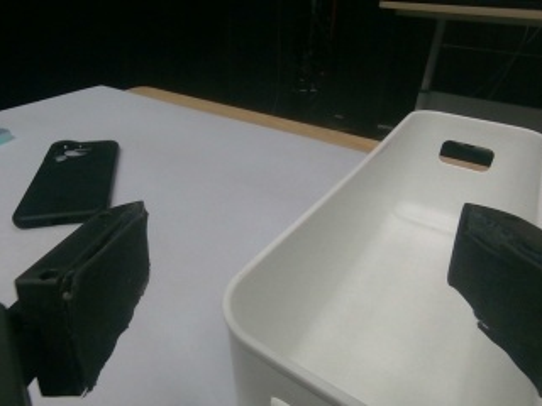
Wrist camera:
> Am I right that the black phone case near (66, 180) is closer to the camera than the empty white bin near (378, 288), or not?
no
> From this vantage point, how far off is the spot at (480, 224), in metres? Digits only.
0.084
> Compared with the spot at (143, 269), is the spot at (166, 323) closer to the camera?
no
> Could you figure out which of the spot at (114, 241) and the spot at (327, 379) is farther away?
spot at (327, 379)
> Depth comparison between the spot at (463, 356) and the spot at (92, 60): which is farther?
spot at (92, 60)
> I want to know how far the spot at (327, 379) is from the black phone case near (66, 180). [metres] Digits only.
0.303
